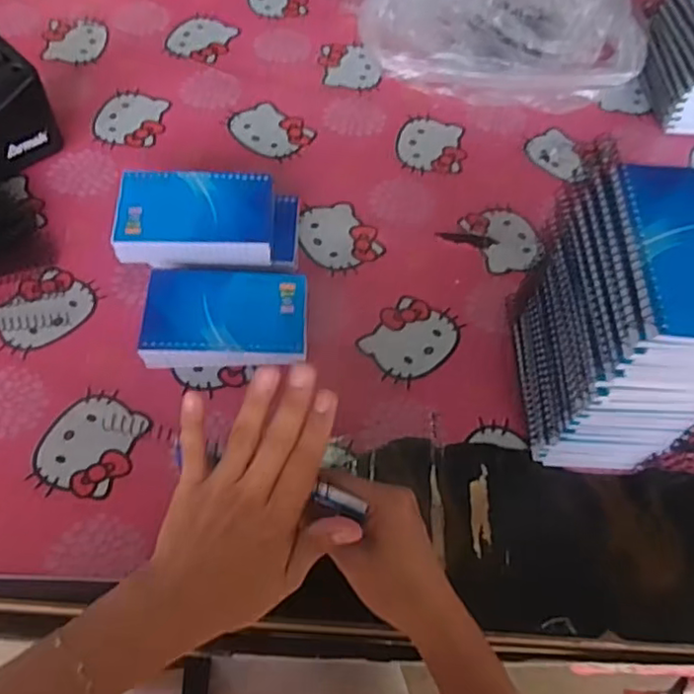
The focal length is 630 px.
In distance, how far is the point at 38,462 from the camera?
477mm

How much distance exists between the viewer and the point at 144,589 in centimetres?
36.4

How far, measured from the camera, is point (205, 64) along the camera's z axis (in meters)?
0.754

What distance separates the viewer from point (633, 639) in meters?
0.453

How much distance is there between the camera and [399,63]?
741 millimetres

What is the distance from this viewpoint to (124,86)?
0.722 metres

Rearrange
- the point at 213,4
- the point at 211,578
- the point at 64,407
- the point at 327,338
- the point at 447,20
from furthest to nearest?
the point at 213,4 > the point at 447,20 > the point at 327,338 > the point at 64,407 > the point at 211,578

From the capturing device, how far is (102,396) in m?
0.512

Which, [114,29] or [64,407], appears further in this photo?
[114,29]

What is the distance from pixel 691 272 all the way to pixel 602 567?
0.771ft

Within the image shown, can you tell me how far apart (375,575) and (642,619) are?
21.6 cm

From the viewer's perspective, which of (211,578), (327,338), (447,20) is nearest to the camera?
(211,578)

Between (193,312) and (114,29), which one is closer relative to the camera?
(193,312)

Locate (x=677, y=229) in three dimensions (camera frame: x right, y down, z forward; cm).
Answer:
(19.6, -6.8, 38.7)

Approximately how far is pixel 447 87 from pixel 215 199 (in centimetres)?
33.0

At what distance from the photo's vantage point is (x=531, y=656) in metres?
0.468

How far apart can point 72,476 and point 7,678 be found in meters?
0.166

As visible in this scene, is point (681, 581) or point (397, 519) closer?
point (397, 519)

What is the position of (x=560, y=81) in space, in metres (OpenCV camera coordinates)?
(0.242, -0.299, 0.750)

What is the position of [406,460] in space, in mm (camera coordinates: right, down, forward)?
(47, 93, 505)

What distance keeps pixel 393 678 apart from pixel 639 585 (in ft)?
0.822

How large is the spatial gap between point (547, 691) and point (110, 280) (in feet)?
3.868

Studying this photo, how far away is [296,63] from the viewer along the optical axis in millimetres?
766
